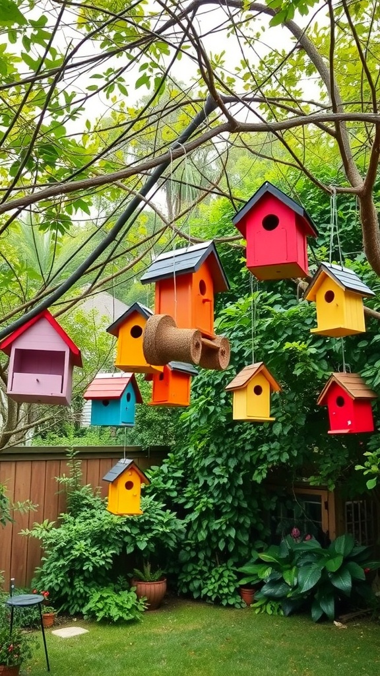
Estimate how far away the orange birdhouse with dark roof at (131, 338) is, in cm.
244.9
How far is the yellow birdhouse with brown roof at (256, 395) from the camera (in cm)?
293.4
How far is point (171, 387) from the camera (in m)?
2.656
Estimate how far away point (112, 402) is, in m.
2.920
